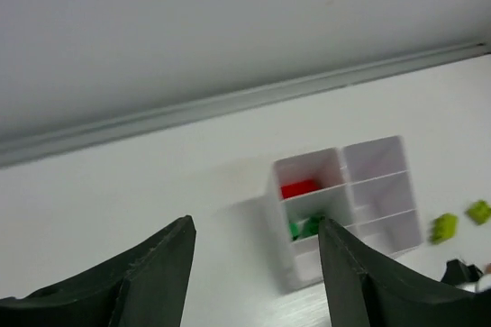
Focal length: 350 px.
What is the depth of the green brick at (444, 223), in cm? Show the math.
Actual size ≈ 4.7 cm
Endpoints: (442, 241), (446, 213)
Size in pixels = √((446 − 442)² + (241 − 213)²) = 28 px
Distance = focal length × actual size / size in pixels = 350 × 4.7 / 28 = 58.8 cm
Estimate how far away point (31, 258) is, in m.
0.47
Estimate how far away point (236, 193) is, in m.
0.56
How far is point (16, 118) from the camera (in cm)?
53.3
